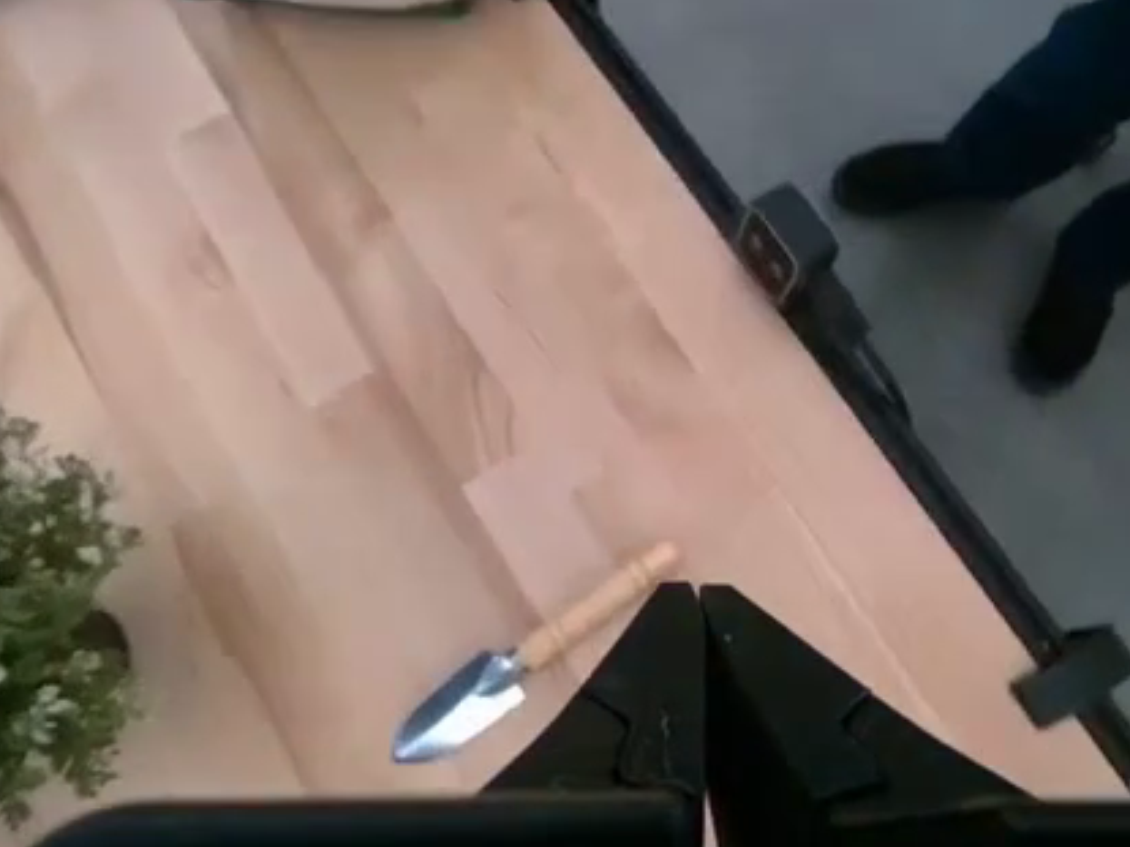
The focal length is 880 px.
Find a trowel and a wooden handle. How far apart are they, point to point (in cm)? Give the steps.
Trowel: pixel (483, 693), depth ≈ 42.8 cm
Wooden handle: pixel (608, 597), depth ≈ 44.0 cm
Difference across the image ≈ 7.5 cm
Depth difference = 44.0 − 42.8 = 1.2 cm
Straight-line distance = √(difference across the image² + depth difference²) = √(7.5² + 1.2²) = 7.6 cm
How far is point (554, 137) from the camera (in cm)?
51.1
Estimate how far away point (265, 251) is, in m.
0.492
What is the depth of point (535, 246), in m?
0.493
